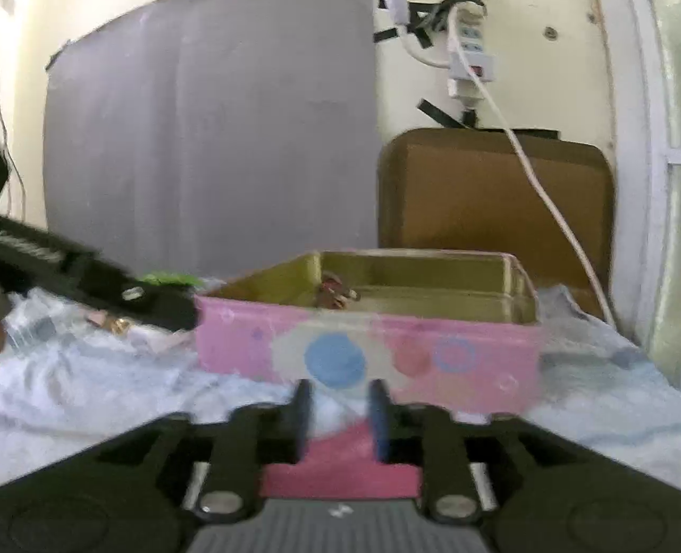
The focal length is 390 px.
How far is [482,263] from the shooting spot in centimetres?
54.9

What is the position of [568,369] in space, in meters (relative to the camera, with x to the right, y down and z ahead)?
(0.213, 0.084, 0.322)

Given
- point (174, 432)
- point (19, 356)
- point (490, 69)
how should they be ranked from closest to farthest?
1. point (174, 432)
2. point (19, 356)
3. point (490, 69)

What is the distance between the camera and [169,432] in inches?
2.98

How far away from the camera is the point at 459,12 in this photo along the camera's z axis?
46.6 cm

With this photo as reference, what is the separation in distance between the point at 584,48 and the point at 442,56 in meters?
0.253

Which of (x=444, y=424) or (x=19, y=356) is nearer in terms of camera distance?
(x=444, y=424)

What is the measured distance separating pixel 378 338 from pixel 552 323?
267 mm

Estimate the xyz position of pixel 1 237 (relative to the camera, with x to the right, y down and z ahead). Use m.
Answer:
(-0.131, -0.017, 0.112)

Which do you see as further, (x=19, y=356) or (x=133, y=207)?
(x=133, y=207)

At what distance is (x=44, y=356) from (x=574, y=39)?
886 millimetres

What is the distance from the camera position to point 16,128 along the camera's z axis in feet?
2.418

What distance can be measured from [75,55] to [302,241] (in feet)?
2.333

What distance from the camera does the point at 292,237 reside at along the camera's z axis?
0.648 meters

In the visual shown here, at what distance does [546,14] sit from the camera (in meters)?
0.489

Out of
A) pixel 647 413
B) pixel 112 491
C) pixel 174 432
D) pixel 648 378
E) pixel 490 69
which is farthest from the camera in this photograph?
pixel 490 69

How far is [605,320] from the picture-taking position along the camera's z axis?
49.1 centimetres

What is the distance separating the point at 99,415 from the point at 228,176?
474 millimetres

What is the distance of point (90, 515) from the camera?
0.146 feet

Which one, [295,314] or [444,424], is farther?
[295,314]

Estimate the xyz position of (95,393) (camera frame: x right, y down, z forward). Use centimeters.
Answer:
(-22.2, 10.3, 30.1)

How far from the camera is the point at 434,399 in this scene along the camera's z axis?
28.7cm

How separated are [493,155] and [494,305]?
0.218 meters
